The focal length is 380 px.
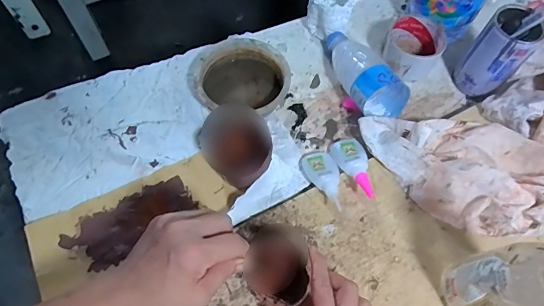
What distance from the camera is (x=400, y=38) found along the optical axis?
0.598 meters

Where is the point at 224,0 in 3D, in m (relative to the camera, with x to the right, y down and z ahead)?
(-0.207, -0.661, 1.663)

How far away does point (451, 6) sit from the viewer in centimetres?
53.0

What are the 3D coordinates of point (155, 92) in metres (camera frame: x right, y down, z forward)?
(-0.165, -0.086, 0.544)

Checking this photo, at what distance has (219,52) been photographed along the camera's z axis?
54.7 centimetres

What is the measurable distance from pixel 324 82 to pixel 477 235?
28.8cm

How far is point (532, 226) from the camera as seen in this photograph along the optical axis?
448mm

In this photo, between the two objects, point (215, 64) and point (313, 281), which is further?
point (215, 64)

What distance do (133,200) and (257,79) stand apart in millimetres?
241

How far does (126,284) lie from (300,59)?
1.342 feet

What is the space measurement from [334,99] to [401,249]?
0.746ft

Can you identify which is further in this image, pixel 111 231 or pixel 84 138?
pixel 84 138

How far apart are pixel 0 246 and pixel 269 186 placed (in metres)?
1.254

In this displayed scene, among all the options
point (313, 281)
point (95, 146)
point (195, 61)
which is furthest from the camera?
point (195, 61)

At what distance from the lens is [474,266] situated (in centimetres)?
36.5

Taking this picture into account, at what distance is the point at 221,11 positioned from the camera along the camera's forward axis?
1.687 m

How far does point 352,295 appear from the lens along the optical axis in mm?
380

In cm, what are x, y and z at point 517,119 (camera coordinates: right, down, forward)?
(31.3, -4.3, 48.9)

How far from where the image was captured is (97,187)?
0.481m

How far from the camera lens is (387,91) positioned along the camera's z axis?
0.531 metres

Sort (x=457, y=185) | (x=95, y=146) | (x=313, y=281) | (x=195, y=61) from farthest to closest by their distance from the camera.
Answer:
1. (x=195, y=61)
2. (x=95, y=146)
3. (x=457, y=185)
4. (x=313, y=281)

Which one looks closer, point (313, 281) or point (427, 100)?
point (313, 281)

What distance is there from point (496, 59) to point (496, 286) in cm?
30.5
